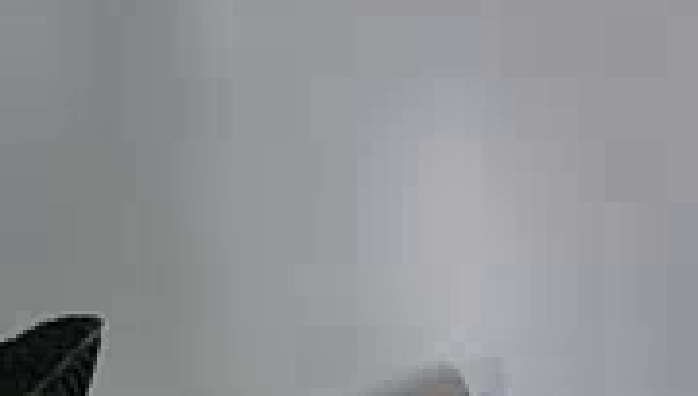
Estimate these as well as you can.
[request] Checking: how far is the spot at pixel <141, 258> from my camera right now? In m, please. Digits only.
[reply] 0.310
[request] What's the camera depth reading for the spot at pixel <525, 95>? In m, please. Digits only.
[reply] 0.378
[request] What's the camera depth reading for the spot at pixel <277, 60>? In m, please. Digits only.
[reply] 0.311
[request] Not the pixel distance, the real one: how far is the spot at pixel <579, 157> from the spot at pixel <32, 180>? In m, please. Digits only.
[reply] 0.250
